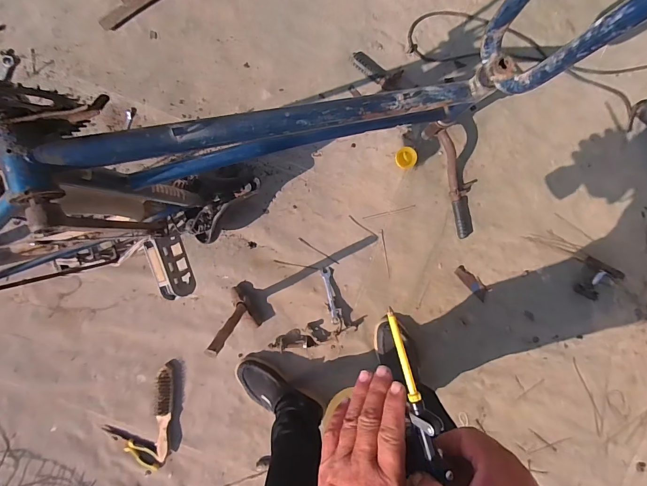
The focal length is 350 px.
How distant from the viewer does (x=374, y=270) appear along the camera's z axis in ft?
3.100

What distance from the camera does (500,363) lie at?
0.956m

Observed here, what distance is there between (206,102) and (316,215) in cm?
41.0

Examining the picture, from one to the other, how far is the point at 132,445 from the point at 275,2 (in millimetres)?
1221

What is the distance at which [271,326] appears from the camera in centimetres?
94.6

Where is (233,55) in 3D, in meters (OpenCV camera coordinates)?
(-0.231, -0.480, 0.888)

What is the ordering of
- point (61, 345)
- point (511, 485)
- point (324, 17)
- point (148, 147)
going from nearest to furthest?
point (511, 485) < point (148, 147) < point (324, 17) < point (61, 345)

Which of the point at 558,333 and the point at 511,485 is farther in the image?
the point at 558,333

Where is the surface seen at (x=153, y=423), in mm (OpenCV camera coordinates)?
(-468, 497, 956)

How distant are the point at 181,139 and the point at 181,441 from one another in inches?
36.54

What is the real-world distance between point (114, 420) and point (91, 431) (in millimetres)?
63

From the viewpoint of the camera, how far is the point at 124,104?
888 mm

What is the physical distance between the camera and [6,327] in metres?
0.949

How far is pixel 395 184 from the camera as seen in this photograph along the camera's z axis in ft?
3.040

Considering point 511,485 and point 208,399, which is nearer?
point 511,485

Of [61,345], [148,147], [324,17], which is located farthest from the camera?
[61,345]

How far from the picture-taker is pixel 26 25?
85.2 cm

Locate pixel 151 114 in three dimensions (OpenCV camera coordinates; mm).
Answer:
(-448, -335, 903)

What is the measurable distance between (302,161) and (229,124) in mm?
531

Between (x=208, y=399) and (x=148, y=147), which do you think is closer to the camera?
(x=148, y=147)

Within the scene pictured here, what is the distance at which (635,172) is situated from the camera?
3.011 feet

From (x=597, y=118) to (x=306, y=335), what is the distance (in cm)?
96.7

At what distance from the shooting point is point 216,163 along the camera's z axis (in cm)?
50.3
